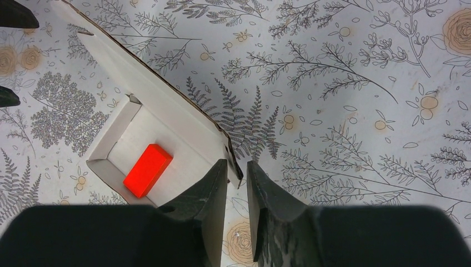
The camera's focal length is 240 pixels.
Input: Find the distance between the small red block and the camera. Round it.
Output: around 24 centimeters
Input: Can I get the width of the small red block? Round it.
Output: around 3 centimeters
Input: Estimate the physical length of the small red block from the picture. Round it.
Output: around 5 centimeters
